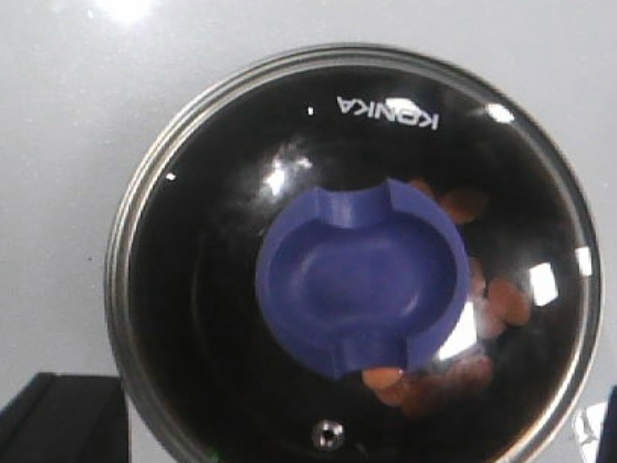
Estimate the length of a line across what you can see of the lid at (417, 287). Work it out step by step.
Actual size ≈ 17.1 cm
Endpoints: (108, 287), (599, 287)
Apparent size = 599 - 108 = 491 px
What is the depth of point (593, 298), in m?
0.259
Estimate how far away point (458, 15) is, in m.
0.359
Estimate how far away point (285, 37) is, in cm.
35.6
